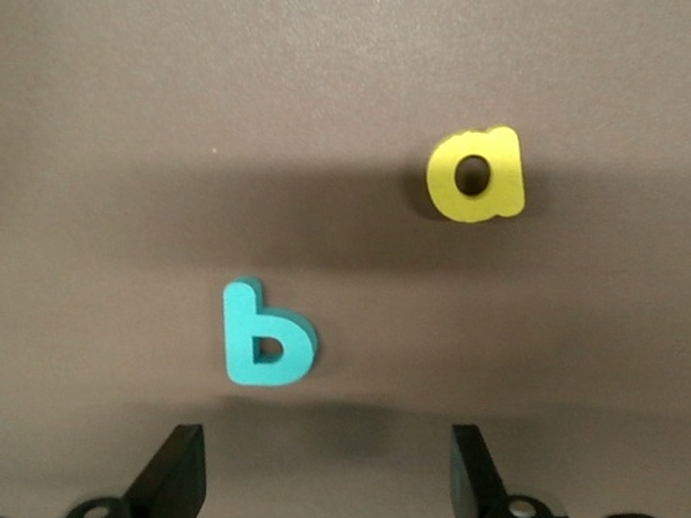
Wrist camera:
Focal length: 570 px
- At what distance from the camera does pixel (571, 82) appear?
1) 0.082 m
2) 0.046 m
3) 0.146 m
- 3
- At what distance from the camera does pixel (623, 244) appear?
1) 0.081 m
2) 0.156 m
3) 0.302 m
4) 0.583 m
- 2
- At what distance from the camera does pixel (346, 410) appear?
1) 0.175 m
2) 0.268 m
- 1
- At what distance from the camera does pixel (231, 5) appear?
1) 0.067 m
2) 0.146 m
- 2
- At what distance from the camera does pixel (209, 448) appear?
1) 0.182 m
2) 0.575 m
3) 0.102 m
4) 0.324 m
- 1
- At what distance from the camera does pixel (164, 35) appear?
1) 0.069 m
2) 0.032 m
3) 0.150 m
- 3
